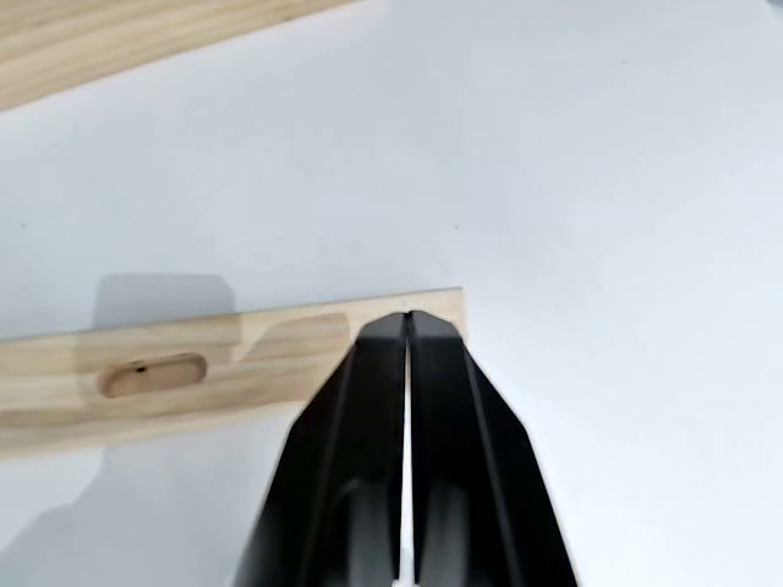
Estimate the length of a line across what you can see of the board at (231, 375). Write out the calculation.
Real size ≈ 3.8 cm
Edge pixels: (224, 316), (236, 418)
Size in the image = sqrt((236 - 224)^2 + (418 - 316)^2) = 103 px
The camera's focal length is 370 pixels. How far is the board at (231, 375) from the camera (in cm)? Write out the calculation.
Distance from the camera = focal length * real size / size in the image = 370 * 3.8 / 103 = 13.7 cm
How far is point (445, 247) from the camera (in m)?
0.17
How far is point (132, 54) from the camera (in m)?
0.17
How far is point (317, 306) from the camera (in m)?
0.15
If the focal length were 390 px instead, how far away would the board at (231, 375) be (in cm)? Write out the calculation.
Distance from the camera = focal length * real size / size in the image = 390 * 3.8 / 103 = 14.4 cm
